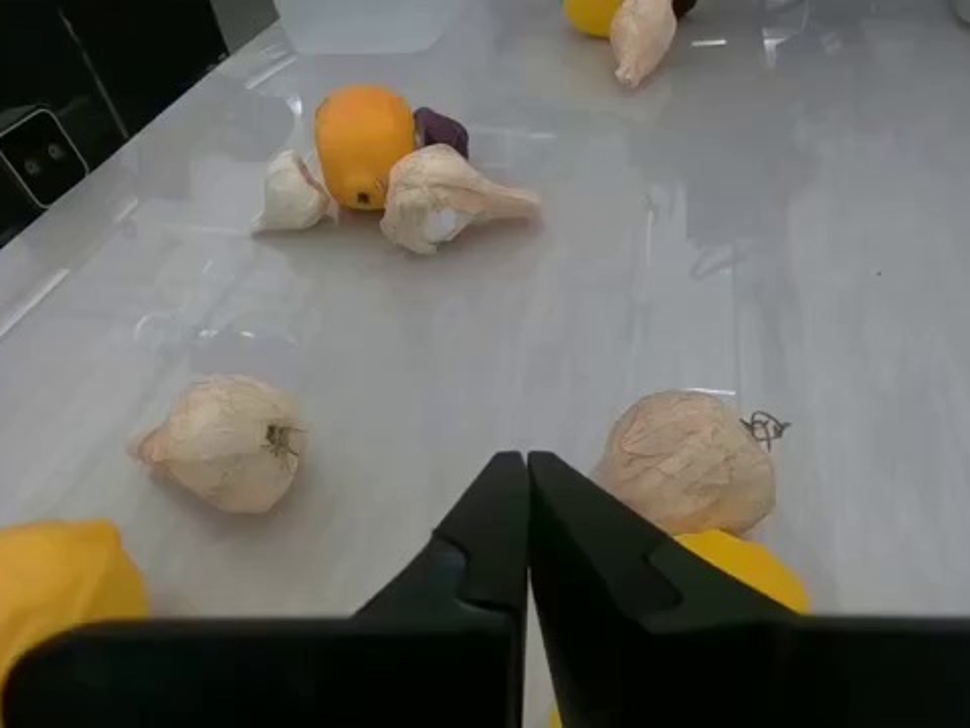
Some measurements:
**Question:** Horizontal and vertical move so the jaws point at the beige garlic bulb at (x=629, y=41)? No need to be exact.
**Answer:** 8 centimetres to the right / 10 centimetres up

